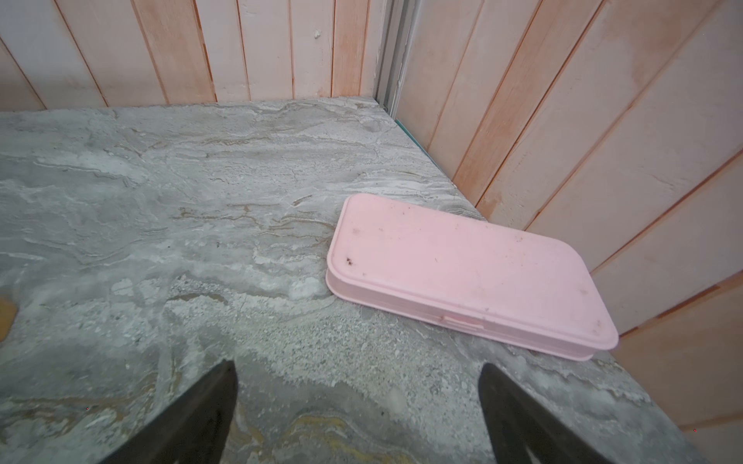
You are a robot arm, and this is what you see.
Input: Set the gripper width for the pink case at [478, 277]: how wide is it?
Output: 9.2 cm
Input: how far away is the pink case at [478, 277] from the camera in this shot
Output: 18.8 cm
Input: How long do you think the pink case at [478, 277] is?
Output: 20.3 cm
